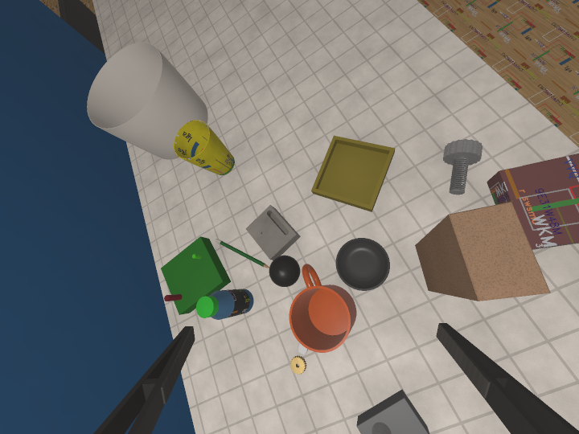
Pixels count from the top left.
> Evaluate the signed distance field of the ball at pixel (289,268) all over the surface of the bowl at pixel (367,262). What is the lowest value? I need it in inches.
2.4 in
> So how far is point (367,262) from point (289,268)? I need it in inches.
5.1 in
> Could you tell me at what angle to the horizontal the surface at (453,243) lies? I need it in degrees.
90 degrees
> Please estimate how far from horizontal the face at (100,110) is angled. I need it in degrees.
88 degrees
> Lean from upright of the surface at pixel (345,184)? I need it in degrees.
90 degrees
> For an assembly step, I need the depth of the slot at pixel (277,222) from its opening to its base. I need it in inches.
0.7 in
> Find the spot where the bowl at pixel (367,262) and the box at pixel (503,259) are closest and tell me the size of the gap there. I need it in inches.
1.7 in
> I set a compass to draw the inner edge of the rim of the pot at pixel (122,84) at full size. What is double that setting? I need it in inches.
7.6 in
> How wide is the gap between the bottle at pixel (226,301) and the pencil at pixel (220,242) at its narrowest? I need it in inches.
2.0 in
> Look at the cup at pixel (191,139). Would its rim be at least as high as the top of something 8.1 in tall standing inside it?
no
